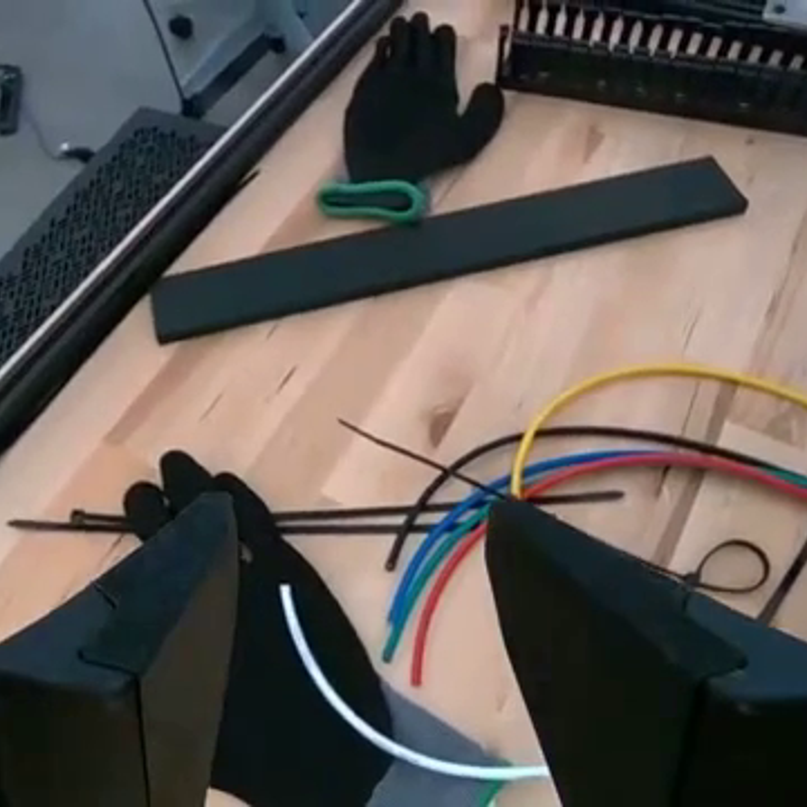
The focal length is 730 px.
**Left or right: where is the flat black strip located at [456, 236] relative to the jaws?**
From what I can see, right.

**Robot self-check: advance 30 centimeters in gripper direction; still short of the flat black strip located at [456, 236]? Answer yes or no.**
Yes

